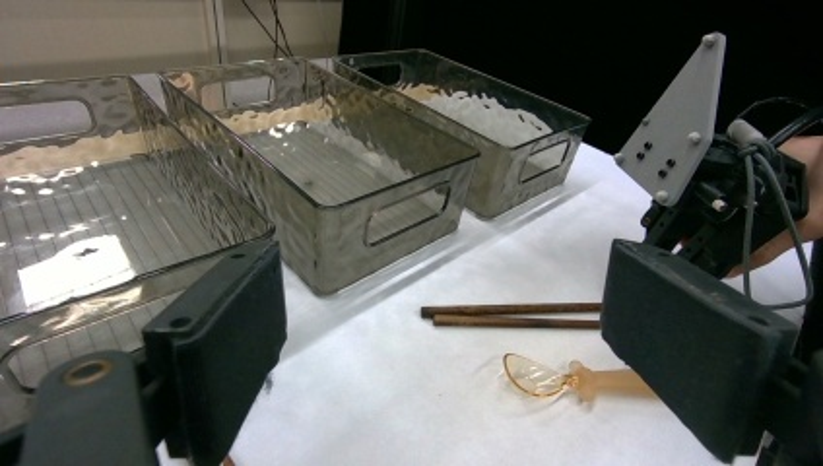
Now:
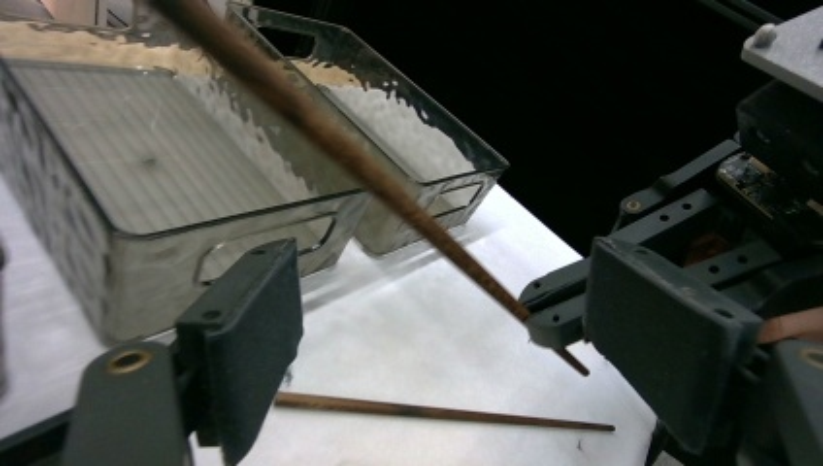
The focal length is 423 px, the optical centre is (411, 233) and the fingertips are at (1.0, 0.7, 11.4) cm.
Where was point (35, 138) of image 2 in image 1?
[257, 170]
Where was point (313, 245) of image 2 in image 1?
[438, 211]
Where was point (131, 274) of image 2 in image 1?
[329, 239]
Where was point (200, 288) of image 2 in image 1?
[367, 250]
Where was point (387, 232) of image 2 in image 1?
[492, 199]
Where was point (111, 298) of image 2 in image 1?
[319, 259]
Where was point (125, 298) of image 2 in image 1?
[327, 258]
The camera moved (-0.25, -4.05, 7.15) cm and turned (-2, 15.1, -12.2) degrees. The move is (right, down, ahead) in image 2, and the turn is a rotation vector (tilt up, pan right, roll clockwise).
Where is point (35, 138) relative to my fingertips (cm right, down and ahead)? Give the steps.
Match in image 1: (257, 170)
Lens distortion: small
Corrected for the turn = (257, 170) rotated by (2, -15.1, 12.2) degrees = (135, 96)
Parallax in x = 135 - 35 = 100 px
Pixels from centre = 135 - 411 = -276 px
Depth = (focal length * move right - pixels from centre * move ahead) / parallax = (423 * (-0.25) - (-276) * 7.15) / 100 = (-105.75 - (-1973.4)) / 100 = 1867.65 / 100 = 18.7 cm
Right of the camera ≈ -16.8 cm
Down from the camera ≈ -4.2 cm
From the fingertips = (right, down, depth) - fingertips = (-16.8, -4.2, 18.7) - (1.0, 0.7, 11.4) = (-17.8, -4.9, 7.3) cm
Between the fingers? no
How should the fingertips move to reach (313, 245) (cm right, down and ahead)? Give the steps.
Match in image 1: (438, 211)
Lens distortion: small
Corrected for the turn = (438, 211) rotated by (2, -15.1, 12.2) degrees = (332, 190)
Parallax in y = 190 - 245 = -55 px
Pixels from centre = 190 - 233 = -43 px
Depth = (focal length * move down - pixels from centre * move ahead) / parallax = (423 * (-4.05) - (-43) * 7.15) / (-55) = (-1713.15 - (-307.45)) / (-55) = -1405.7 / (-55) = 25.6 cm
Right of the camera = (x - centre x) * depth / focal length = (313 - 411) * 25.6 / 423 = -5.9 cm
Down from the camera = (y - centre y) * depth / focal length = (245 - 233) * 25.6 / 423 = 0.7 cm
From the fingertips = (right, down, depth) - fingertips = (-5.9, 0.7, 25.6) - (1.0, 0.7, 11.4) = (-6.9, 0.0, 14.2) cm
Between the fingers? no
